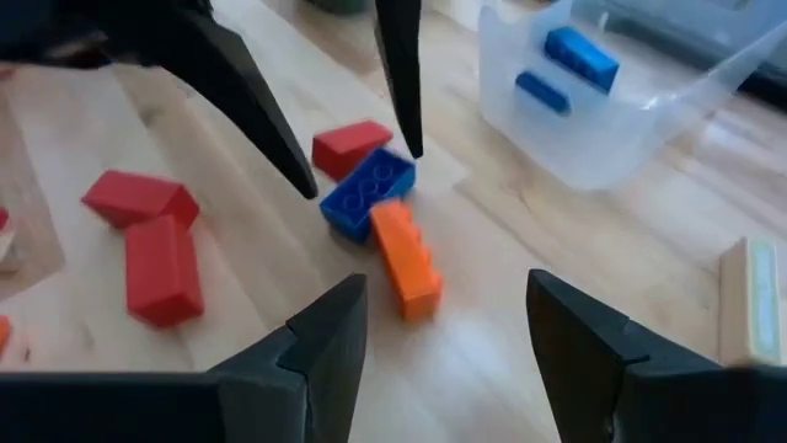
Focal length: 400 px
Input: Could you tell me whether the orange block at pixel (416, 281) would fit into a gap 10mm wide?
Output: no
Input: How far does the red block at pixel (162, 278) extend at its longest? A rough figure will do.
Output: 66mm
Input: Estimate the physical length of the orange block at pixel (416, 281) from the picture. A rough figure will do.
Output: 71mm
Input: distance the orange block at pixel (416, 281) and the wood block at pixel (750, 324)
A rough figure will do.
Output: 177mm
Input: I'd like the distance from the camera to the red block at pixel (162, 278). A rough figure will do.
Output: 223mm
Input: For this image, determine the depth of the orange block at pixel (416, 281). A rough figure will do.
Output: 214mm
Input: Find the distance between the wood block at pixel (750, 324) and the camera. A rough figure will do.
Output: 208mm
